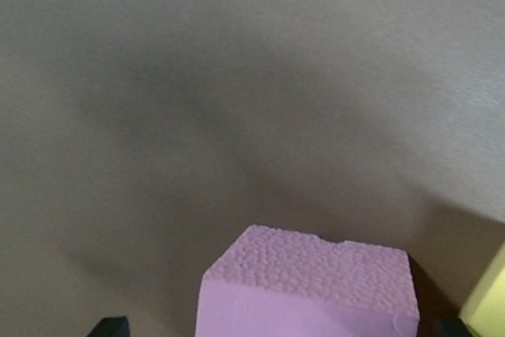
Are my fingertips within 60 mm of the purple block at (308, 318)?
yes
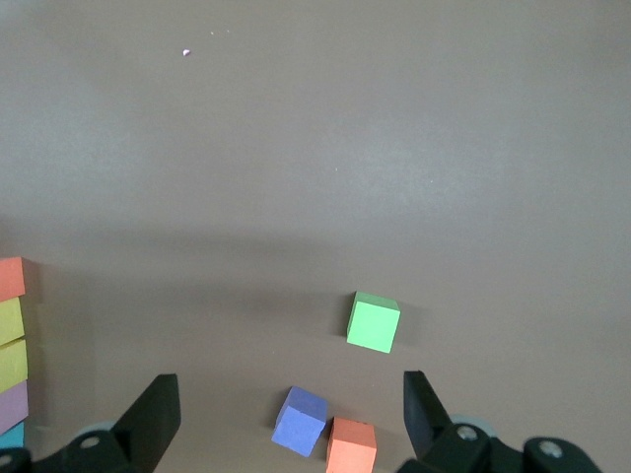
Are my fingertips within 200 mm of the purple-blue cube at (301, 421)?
no
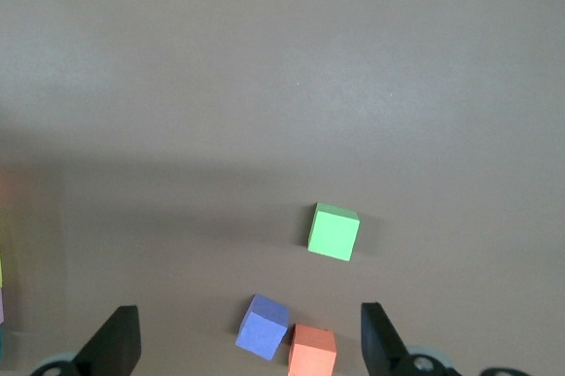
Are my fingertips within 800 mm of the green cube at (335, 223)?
yes
